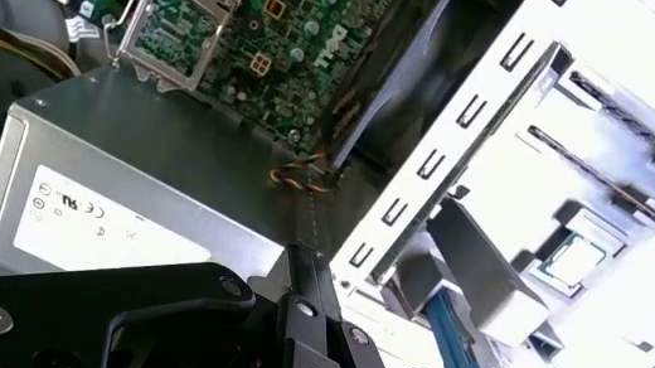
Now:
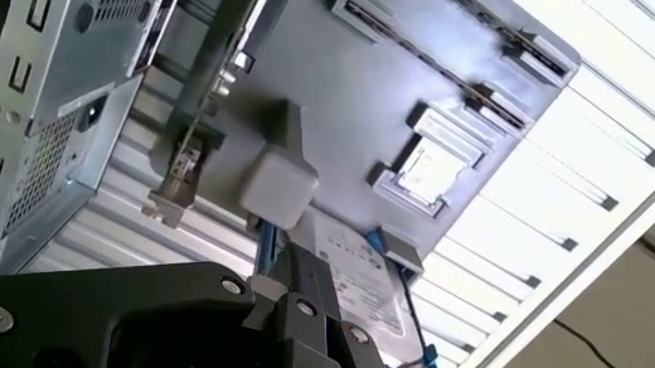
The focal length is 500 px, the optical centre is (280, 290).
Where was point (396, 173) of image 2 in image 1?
[543, 261]
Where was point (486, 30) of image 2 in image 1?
[641, 143]
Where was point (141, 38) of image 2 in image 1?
hidden
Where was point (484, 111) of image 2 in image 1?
[637, 214]
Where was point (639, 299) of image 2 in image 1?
out of view
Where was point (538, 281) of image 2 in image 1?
[650, 346]
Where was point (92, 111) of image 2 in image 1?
hidden
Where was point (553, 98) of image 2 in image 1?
out of view
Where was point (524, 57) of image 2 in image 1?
out of view
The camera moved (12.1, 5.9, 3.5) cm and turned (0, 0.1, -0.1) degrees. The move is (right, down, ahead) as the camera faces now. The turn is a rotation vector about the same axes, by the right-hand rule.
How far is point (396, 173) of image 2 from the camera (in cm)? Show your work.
Match in image 1: (543, 261)
Lens distortion: small
Corrected for the turn = (543, 261) rotated by (0, -0.1, 0.1) degrees = (542, 261)
Parallax in x = 542 - 396 = 146 px
Pixels from centre = 542 - 280 = 262 px
Depth = (focal length * move right - pixels from centre * move ahead) / parallax = (500 * 12.1 - 262 * 3.5) / 146 = (6050 - 917) / 146 = 5133 / 146 = 35.2 cm
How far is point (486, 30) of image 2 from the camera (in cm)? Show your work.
Match in image 1: (641, 143)
Lens distortion: small
Corrected for the turn = (641, 143) rotated by (0, -0.1, 0.1) degrees = (640, 144)
Parallax in x = 640 - 486 = 154 px
Pixels from centre = 640 - 280 = 360 px
Depth = (focal length * move right - pixels from centre * move ahead) / parallax = (500 * 12.1 - 360 * 3.5) / 154 = (6050 - 1260) / 154 = 4790 / 154 = 31.1 cm
